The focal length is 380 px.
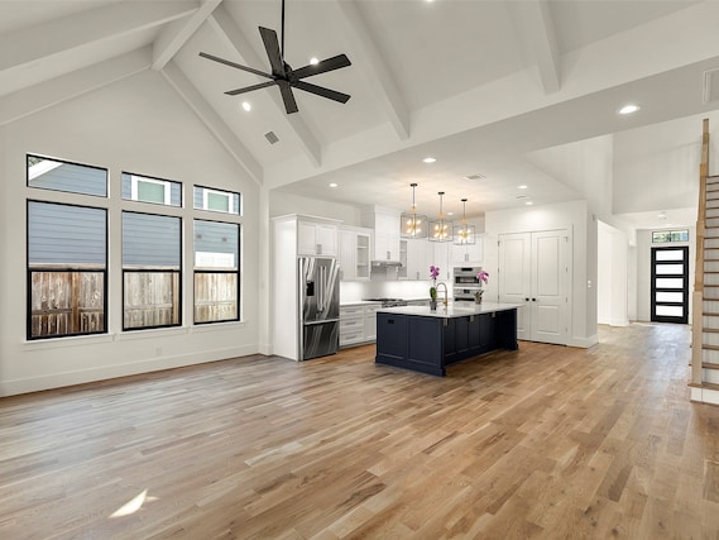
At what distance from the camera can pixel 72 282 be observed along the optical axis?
4.78 metres

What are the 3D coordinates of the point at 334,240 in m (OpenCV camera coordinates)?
(-0.48, -0.54, 7.08)

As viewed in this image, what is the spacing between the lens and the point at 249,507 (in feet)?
7.51

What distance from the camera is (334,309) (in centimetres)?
683

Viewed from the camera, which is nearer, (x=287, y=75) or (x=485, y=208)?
(x=287, y=75)

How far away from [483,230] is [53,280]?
907 cm

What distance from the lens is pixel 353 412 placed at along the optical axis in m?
3.87

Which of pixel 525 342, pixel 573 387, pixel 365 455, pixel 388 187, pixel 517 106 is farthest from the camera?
pixel 525 342

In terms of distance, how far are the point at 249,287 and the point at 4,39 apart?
4.29 meters

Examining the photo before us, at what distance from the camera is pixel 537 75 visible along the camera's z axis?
11.6ft

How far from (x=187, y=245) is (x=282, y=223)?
5.17 ft

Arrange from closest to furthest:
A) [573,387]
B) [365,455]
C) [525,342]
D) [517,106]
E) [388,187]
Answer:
[365,455], [517,106], [573,387], [388,187], [525,342]

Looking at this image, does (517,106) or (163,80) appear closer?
(517,106)

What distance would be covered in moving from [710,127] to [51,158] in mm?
11639

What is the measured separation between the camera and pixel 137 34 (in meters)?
4.64

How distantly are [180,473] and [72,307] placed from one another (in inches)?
132

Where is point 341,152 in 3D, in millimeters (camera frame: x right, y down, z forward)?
(-255, -1644, 5350)

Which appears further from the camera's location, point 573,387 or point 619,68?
point 573,387

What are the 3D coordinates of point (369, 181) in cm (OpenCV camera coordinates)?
(15, -143, 619)

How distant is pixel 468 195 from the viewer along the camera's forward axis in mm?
7258

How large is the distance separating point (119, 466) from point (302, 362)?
139 inches

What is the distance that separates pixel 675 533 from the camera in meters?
2.17

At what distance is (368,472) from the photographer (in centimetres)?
272
